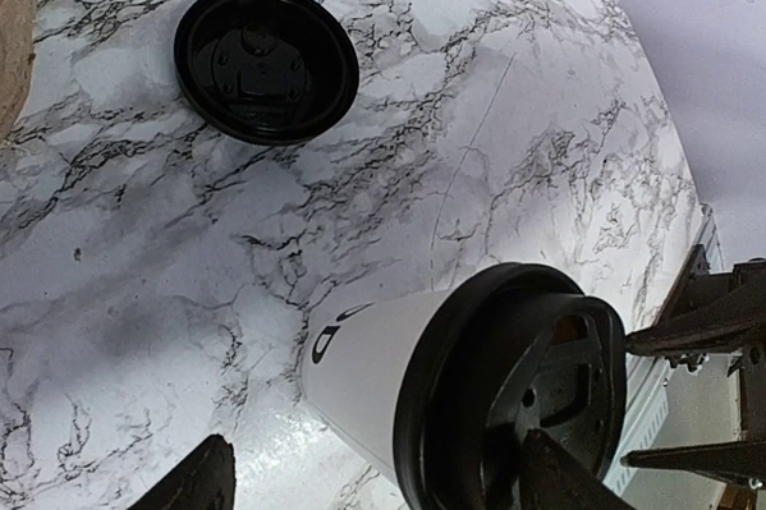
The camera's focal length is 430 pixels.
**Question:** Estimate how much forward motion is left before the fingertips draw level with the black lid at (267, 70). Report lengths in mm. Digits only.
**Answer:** 149

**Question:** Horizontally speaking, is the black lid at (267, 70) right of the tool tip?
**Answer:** nope

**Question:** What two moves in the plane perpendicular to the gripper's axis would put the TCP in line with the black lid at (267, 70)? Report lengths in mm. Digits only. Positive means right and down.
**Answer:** (-52, -77)

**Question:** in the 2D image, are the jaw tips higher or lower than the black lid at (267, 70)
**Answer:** lower

